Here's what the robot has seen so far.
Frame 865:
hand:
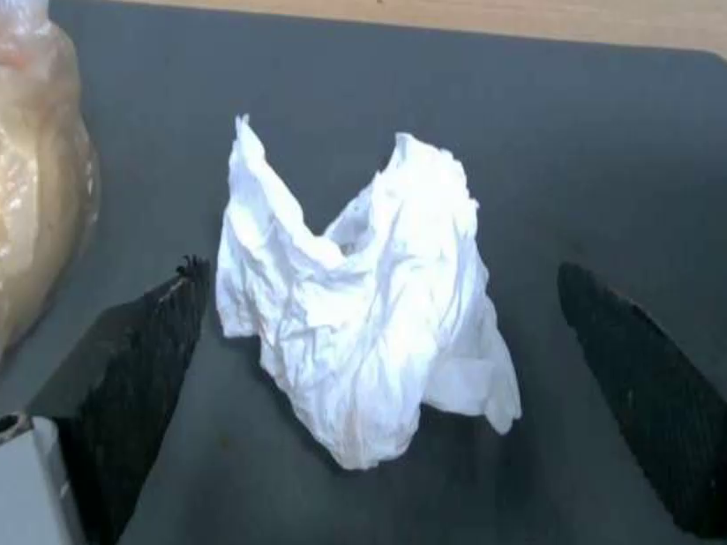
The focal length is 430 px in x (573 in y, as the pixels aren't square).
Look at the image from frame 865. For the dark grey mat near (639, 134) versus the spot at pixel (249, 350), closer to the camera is the spot at pixel (249, 350).
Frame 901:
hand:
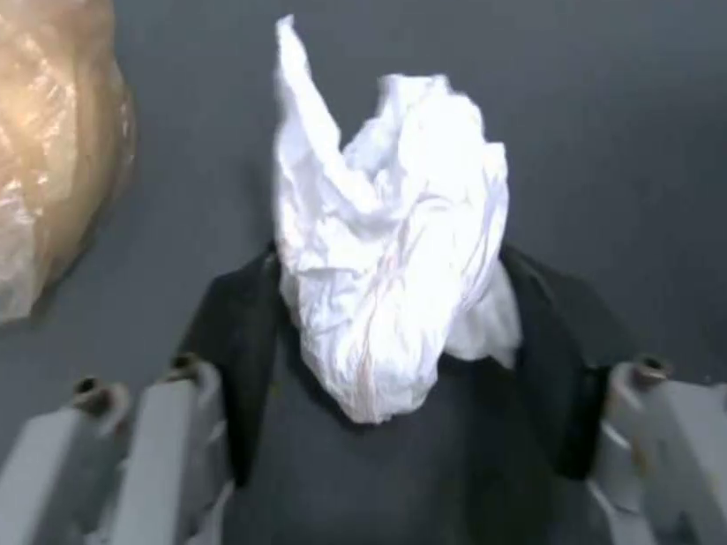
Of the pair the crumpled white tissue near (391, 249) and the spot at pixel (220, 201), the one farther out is the spot at pixel (220, 201).
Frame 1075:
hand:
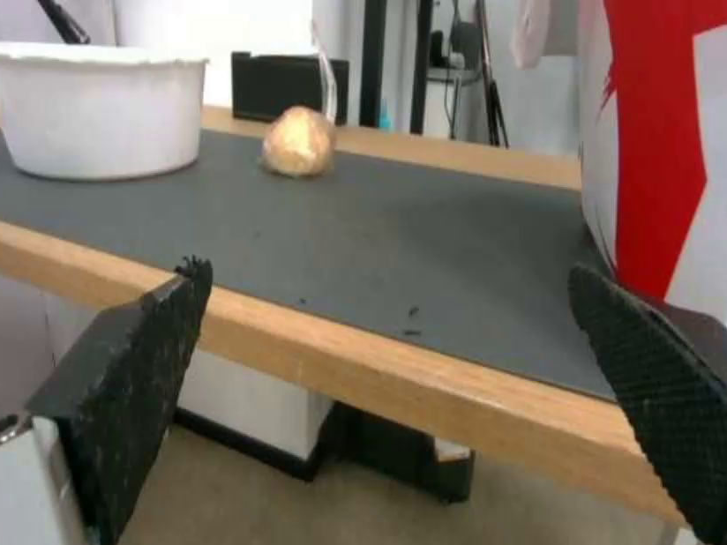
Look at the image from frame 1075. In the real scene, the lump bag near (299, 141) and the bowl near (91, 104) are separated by 0.21 m, point to point.
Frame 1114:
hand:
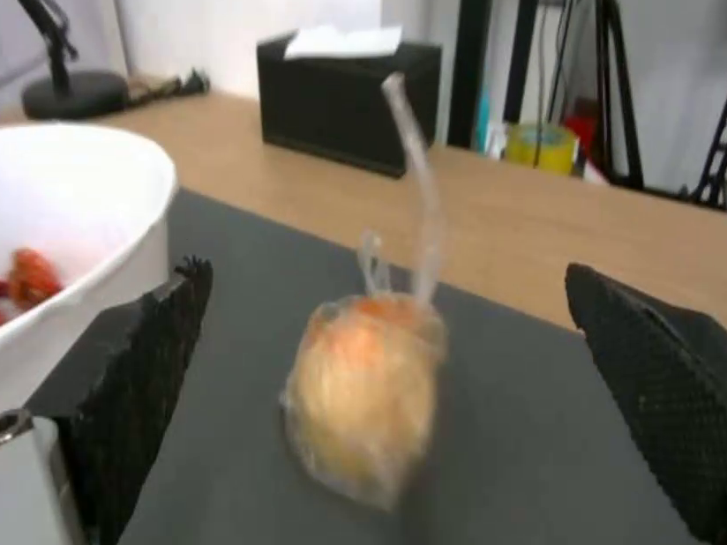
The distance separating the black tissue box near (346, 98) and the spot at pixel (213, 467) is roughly 0.35 m.
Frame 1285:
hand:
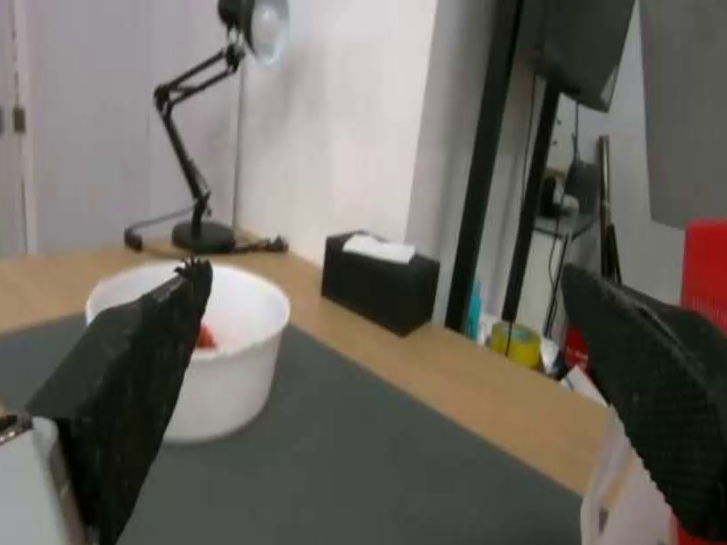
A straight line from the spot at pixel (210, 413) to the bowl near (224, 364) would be 0.05 m long.
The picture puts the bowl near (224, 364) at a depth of 0.45 m.
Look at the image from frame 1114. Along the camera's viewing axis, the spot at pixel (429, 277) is 0.33 m out.
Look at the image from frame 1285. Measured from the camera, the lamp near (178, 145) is 1.00 m away.
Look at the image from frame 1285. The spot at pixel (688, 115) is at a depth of 1.41 m.
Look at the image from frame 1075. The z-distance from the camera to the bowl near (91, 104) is 0.40 m.
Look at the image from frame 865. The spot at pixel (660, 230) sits 0.19 m from the camera.
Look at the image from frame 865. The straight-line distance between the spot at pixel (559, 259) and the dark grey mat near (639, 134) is 0.09 m.
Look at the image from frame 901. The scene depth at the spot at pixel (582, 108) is 0.19 m.
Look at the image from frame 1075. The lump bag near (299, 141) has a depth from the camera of 0.50 m.
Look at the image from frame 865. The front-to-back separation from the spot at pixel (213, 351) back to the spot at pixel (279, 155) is 0.04 m.
